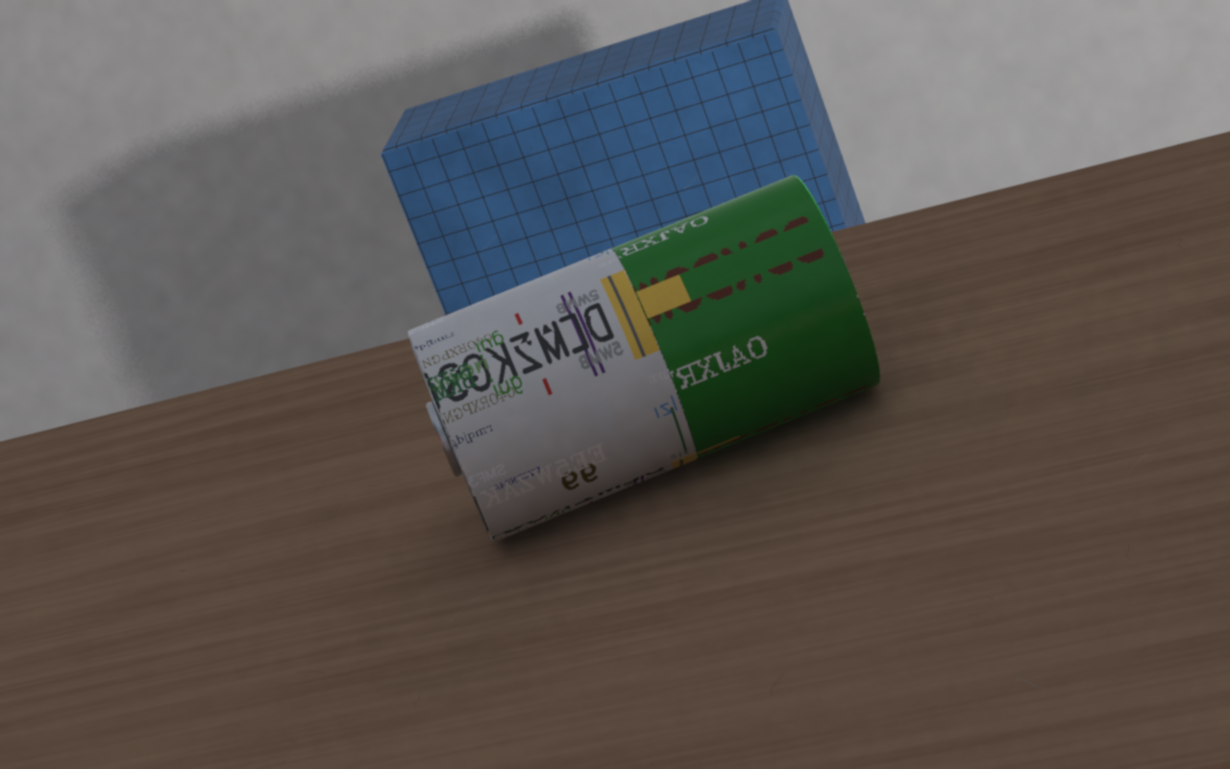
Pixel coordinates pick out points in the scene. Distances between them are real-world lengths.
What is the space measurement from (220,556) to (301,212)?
292.1cm

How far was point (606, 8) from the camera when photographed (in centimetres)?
319.5

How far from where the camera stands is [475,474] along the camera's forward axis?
43.6 cm

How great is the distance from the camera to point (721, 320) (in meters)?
0.44

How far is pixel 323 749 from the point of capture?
411 millimetres

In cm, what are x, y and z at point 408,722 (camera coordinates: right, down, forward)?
(-2.7, 4.4, 40.9)

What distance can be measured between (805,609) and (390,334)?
3041mm

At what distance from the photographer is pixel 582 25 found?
10.531ft

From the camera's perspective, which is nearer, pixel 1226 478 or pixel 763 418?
pixel 1226 478

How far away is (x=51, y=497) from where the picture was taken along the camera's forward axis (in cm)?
54.3

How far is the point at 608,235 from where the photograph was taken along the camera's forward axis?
8.159 ft

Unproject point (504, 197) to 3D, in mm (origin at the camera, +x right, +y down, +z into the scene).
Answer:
(-88, -149, 2484)

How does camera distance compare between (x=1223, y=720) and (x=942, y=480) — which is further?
(x=942, y=480)

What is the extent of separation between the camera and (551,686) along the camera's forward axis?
0.40 metres

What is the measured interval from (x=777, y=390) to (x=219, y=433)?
13.6 cm

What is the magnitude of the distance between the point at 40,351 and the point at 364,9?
0.60m

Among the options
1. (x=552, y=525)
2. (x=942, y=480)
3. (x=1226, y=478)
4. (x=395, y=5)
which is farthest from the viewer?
(x=395, y=5)
